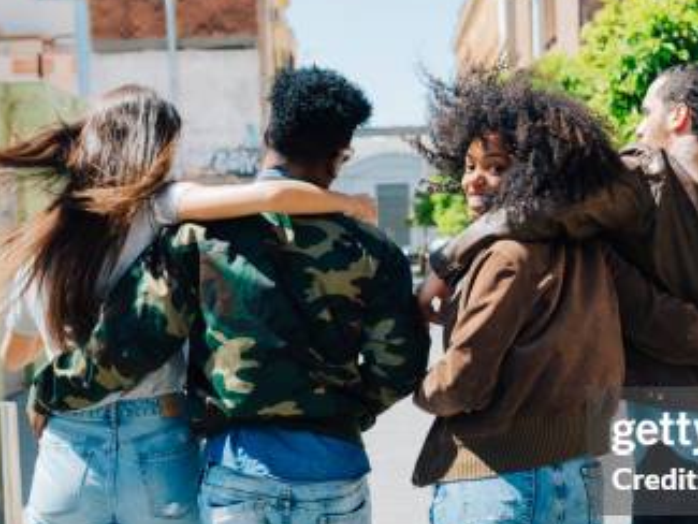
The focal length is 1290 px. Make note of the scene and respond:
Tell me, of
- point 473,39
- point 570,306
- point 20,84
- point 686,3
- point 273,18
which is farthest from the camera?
point 473,39

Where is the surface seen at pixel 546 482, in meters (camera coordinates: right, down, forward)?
(0.42, 0.47, 2.70)

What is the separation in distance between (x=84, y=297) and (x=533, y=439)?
1.11 m

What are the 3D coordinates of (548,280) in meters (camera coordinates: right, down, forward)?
(0.42, 0.04, 2.67)

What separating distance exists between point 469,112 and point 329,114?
1.03 ft

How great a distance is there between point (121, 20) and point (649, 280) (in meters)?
40.6

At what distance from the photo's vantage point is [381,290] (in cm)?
288

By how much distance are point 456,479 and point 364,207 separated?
0.66m

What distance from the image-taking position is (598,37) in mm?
9432

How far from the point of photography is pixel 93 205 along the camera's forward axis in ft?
9.75

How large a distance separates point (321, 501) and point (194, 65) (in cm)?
3926

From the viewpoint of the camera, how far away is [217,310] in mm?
2882

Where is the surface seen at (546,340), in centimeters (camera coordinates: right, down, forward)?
(41, 16, 267)

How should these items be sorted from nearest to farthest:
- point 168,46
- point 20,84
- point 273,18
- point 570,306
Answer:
point 570,306 < point 20,84 < point 168,46 < point 273,18

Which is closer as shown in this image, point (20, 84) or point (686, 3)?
point (686, 3)

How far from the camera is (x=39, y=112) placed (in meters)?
14.6

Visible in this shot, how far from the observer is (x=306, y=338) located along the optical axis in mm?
2857

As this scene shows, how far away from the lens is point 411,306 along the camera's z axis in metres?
2.93

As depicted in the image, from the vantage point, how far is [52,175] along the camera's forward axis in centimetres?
314

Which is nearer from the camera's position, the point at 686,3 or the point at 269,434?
the point at 269,434

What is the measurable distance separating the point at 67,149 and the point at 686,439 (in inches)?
63.6

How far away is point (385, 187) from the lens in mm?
74367
